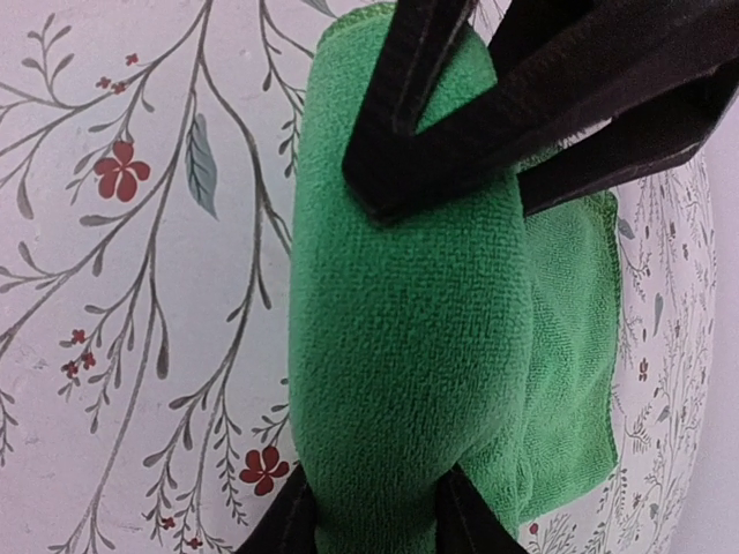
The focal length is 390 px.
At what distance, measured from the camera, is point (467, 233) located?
0.232 ft

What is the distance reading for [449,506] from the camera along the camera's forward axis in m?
0.070

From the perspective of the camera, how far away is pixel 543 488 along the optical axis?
14.5 centimetres

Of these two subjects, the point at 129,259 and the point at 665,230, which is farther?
the point at 665,230

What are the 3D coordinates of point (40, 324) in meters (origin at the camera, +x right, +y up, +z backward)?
(-0.080, -0.012, -0.072)

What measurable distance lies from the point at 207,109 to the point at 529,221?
4.76 inches

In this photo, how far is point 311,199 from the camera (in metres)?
0.079

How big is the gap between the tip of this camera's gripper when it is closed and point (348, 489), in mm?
23

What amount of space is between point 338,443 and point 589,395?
0.141 meters

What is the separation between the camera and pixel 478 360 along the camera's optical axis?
0.233ft

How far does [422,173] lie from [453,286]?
21 millimetres

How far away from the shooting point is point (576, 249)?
0.158 metres

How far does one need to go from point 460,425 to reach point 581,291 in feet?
0.378

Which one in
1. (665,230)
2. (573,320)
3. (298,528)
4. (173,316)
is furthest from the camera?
(665,230)

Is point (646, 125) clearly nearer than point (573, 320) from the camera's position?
Yes

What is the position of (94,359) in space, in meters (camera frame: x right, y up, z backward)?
(-0.068, -0.021, -0.078)

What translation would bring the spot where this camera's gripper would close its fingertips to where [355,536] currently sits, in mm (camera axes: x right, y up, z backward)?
(-5, -6, 19)

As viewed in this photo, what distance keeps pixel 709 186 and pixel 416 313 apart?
20.29 inches

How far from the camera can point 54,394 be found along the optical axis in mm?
72

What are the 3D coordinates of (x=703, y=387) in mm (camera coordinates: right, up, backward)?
(351, -119, -300)

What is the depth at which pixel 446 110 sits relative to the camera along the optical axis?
0.225 feet

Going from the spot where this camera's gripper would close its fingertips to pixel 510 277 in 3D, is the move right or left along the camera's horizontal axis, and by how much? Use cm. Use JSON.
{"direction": "right", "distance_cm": 2.6}

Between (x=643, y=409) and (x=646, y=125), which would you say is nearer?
(x=646, y=125)

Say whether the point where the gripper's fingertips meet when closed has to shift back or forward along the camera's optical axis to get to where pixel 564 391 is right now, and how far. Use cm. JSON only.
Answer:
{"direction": "forward", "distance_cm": 5.6}

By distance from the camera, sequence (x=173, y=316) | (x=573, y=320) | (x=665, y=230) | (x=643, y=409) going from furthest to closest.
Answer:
(x=665, y=230) > (x=643, y=409) > (x=573, y=320) > (x=173, y=316)

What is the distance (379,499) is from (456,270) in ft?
0.161

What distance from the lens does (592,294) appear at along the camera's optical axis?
0.162m
